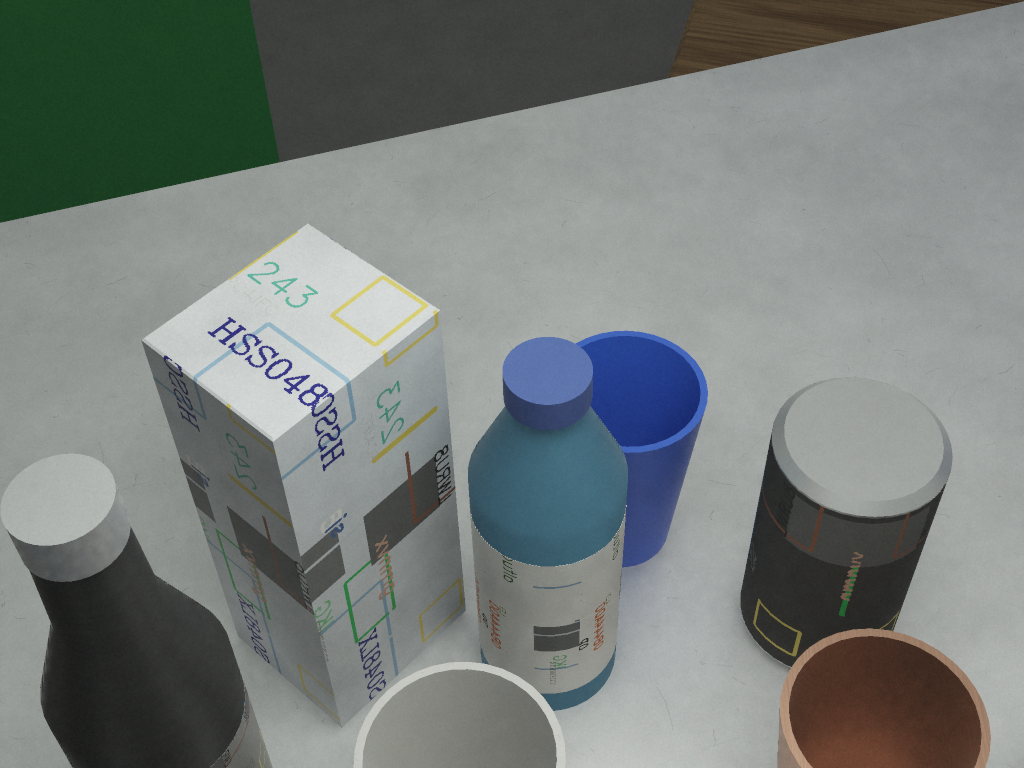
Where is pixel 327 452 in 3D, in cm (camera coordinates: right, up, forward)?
(-6.1, -2.3, 45.7)

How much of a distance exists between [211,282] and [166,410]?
0.272 meters

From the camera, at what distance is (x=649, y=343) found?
23.03 inches

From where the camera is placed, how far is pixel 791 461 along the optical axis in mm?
508

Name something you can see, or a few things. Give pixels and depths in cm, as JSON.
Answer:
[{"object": "box", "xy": [319, 463], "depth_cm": 45.7}, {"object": "can", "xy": [841, 513], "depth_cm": 49.7}]

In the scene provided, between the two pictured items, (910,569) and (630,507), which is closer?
(910,569)

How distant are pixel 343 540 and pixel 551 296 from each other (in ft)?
0.894

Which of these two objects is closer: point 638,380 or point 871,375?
point 638,380

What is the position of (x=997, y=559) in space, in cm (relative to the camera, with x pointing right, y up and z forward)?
(21.7, -7.8, 62.2)

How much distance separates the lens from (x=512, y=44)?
7.395 ft

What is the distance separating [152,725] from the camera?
414mm

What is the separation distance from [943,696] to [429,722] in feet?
0.603

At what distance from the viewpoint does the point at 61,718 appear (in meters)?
0.417

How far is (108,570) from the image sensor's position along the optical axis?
375 mm

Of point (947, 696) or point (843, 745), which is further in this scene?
point (843, 745)

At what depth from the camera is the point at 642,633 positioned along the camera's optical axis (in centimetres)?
60.1

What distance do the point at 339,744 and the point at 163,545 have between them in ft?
0.436

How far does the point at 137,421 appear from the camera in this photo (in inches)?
26.94
